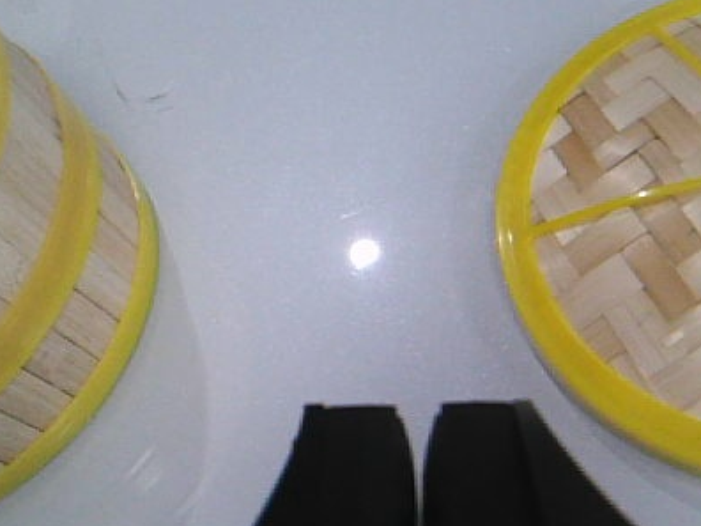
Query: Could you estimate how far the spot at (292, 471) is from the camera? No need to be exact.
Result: It's about 10 centimeters away.
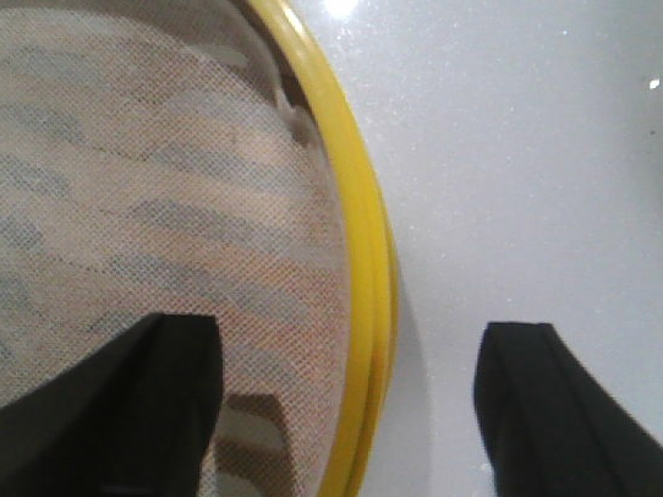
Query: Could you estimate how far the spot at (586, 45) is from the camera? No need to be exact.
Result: It's about 18 centimeters away.
